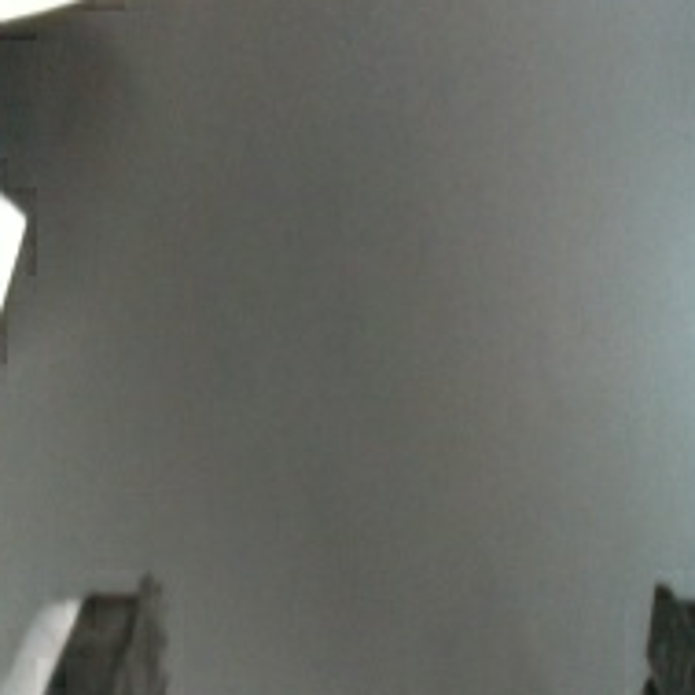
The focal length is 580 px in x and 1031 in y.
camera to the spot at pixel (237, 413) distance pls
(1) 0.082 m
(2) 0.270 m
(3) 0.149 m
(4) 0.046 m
3
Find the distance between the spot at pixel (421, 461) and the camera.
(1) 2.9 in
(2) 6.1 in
2
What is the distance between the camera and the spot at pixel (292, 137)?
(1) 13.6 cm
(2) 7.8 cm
1
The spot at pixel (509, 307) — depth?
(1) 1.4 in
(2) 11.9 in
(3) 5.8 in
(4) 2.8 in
3
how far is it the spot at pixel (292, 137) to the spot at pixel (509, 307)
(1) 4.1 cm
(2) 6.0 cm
2
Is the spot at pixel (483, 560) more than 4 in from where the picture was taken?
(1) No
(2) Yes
2
